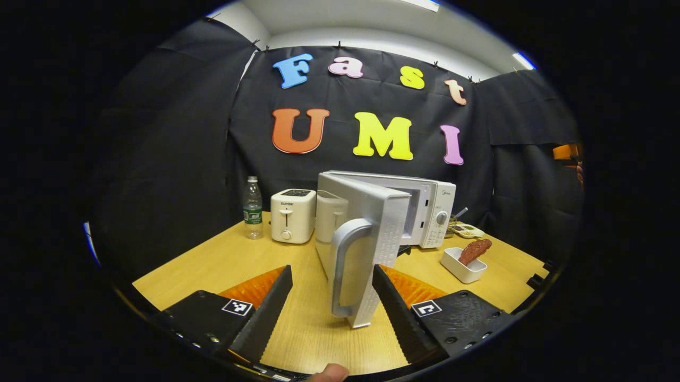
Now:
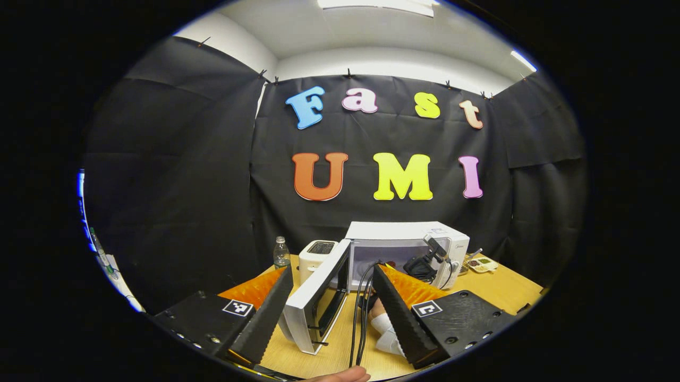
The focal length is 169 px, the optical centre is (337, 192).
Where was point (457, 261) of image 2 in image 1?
[445, 212]
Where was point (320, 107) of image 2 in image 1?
[306, 70]
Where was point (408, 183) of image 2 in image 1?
[389, 142]
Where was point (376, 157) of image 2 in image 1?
[357, 115]
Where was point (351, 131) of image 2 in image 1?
[334, 92]
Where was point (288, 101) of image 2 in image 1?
[275, 64]
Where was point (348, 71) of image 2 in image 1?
[339, 43]
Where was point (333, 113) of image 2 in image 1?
[318, 76]
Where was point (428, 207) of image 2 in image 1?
[408, 167]
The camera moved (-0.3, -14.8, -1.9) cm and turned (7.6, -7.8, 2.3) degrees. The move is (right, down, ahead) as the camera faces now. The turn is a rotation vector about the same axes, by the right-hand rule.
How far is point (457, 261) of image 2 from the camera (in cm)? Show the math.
In image 1: (445, 212)
Lens distortion: too large to triangulate
Depth ≈ 38.2 cm
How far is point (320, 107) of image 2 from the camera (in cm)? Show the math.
In image 1: (306, 70)
Lens distortion: too large to triangulate
Depth ≈ 91.8 cm
